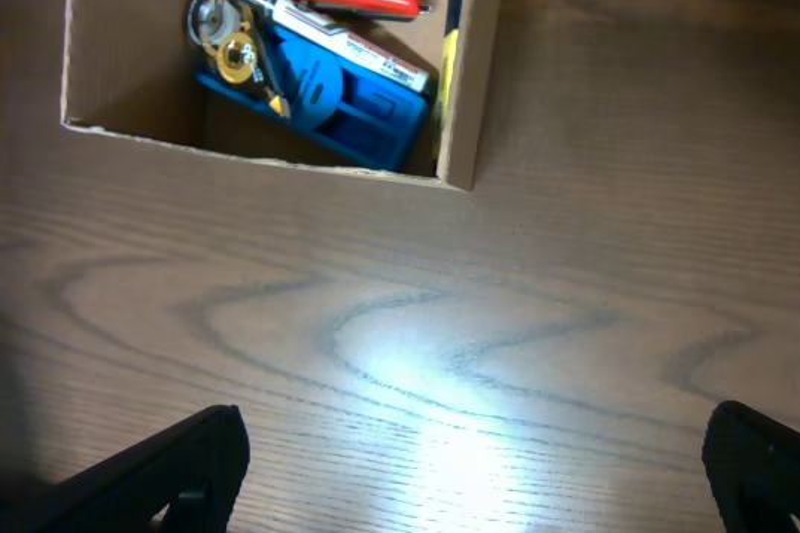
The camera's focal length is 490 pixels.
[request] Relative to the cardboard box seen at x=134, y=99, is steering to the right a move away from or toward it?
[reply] Away from
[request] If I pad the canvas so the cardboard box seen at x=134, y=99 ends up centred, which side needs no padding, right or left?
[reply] Right
